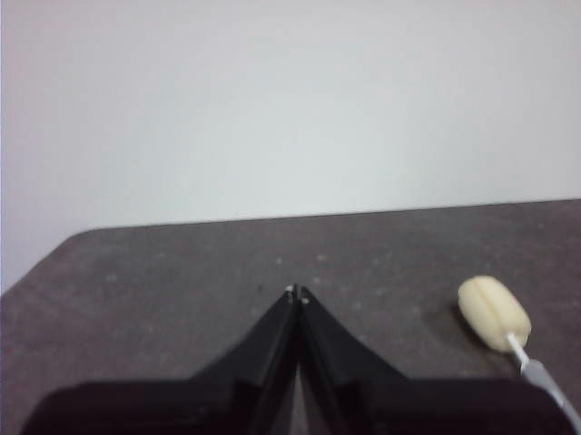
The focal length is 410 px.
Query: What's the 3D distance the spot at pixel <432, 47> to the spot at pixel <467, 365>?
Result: 525 mm
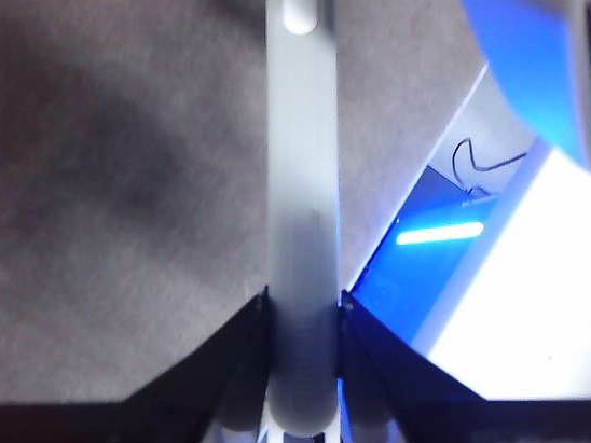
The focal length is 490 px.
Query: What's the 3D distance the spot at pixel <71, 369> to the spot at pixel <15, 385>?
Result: 23 mm
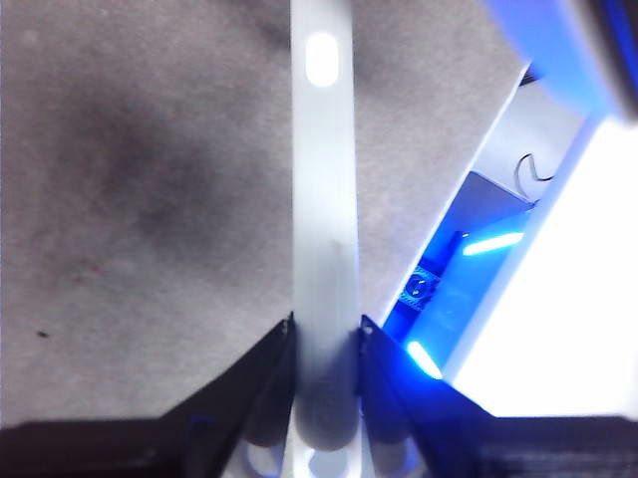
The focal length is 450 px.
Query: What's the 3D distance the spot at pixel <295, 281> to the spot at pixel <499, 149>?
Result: 920 mm
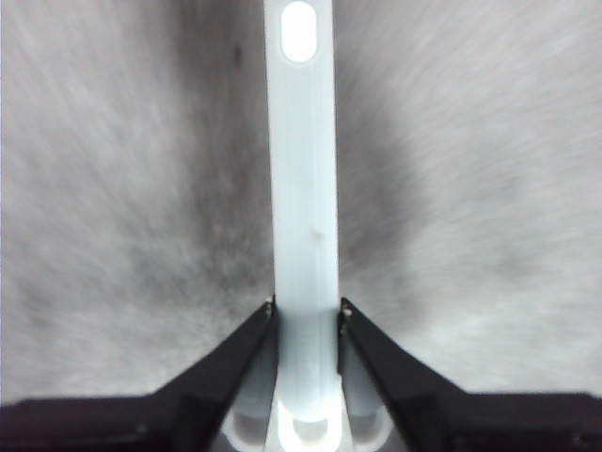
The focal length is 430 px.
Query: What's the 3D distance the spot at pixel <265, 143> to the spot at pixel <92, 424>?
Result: 113 mm
